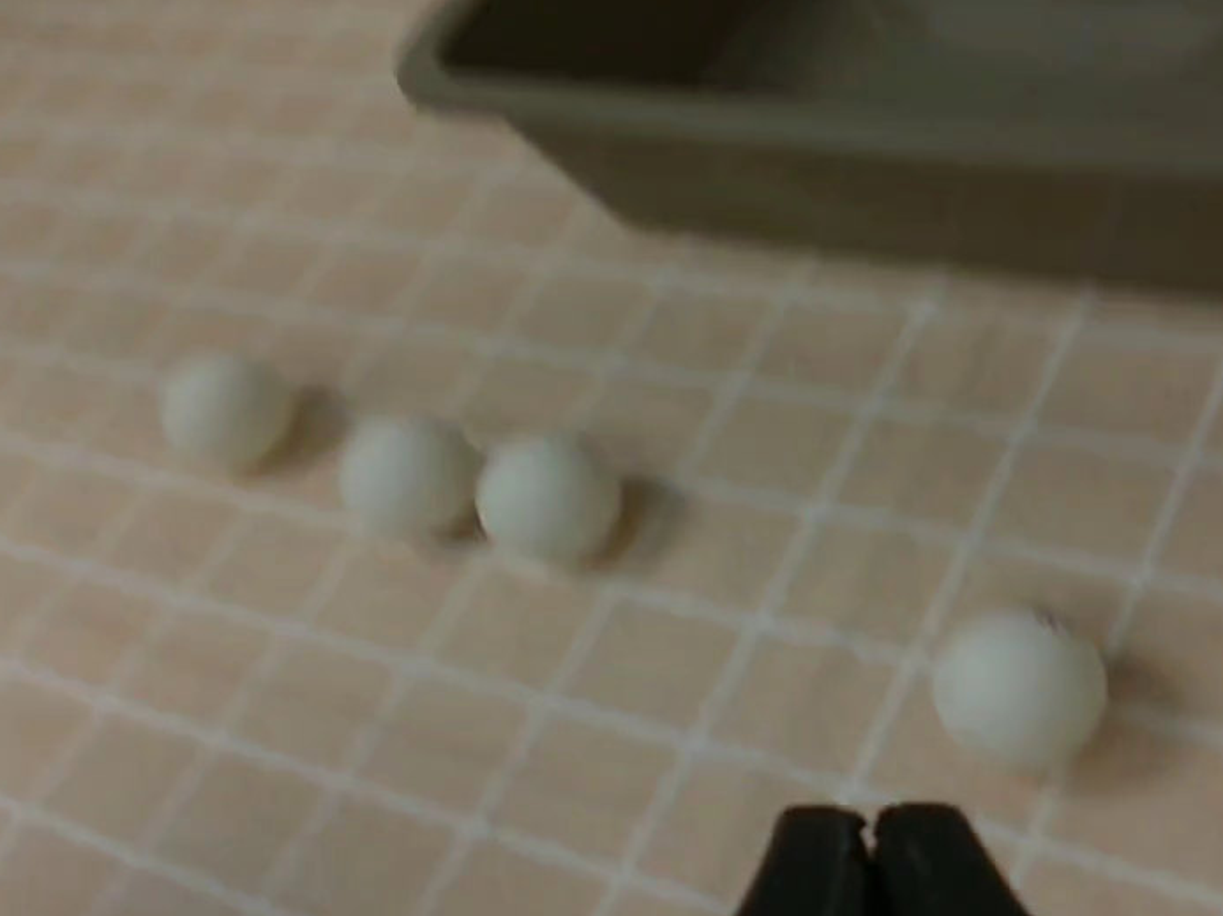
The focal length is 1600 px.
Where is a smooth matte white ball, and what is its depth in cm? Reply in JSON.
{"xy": [230, 397], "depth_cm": 51.2}
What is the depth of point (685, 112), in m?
0.442
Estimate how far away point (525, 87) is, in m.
0.469
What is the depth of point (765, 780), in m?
0.405
